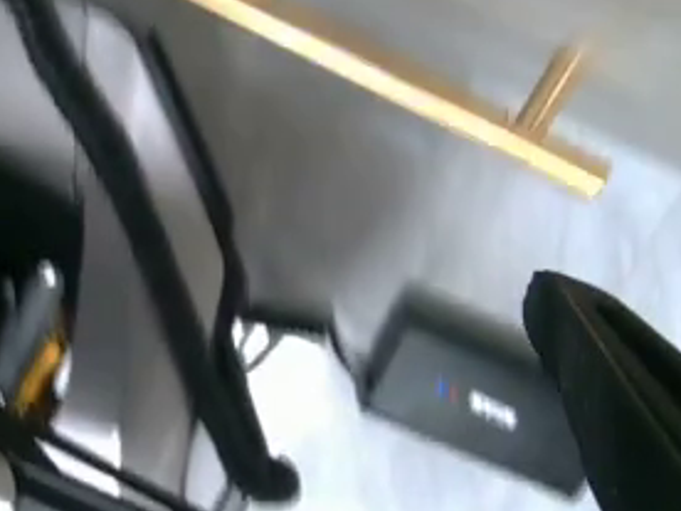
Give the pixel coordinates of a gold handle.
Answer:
(381,62)

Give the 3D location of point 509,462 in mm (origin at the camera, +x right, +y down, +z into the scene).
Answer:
(153, 195, 785)

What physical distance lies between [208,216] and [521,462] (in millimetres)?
438

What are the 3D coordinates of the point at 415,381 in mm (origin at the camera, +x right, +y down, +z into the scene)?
(66, 118, 771)

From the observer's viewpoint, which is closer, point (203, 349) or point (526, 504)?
point (203, 349)

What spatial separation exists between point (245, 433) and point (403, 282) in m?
0.296

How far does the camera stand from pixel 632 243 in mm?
766

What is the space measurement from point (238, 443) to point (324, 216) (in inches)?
11.65

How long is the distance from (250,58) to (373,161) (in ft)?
0.475

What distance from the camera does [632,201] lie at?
2.494 ft

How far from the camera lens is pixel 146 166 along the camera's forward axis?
476mm

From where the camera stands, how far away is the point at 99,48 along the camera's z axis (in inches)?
18.08

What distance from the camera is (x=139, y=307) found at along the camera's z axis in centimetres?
48.8

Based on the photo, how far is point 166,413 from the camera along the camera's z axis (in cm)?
52.1

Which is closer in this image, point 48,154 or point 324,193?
point 48,154

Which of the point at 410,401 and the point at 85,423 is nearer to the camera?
the point at 85,423

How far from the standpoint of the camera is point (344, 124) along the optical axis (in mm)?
743

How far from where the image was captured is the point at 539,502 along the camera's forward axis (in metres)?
0.832
